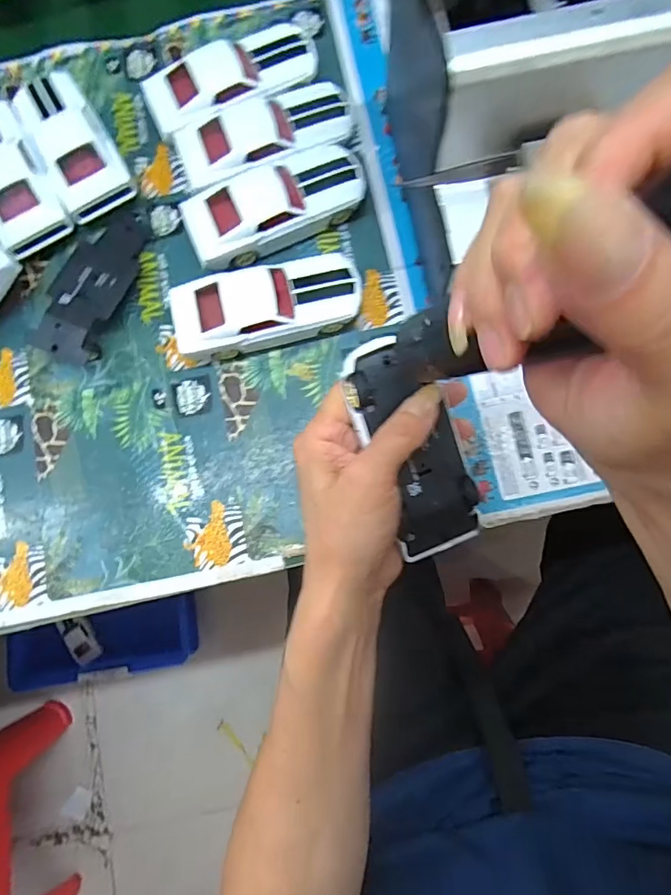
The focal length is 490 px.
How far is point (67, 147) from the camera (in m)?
0.359
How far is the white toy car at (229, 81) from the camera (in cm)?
37.4
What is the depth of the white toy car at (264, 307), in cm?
34.3
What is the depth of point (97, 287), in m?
0.346
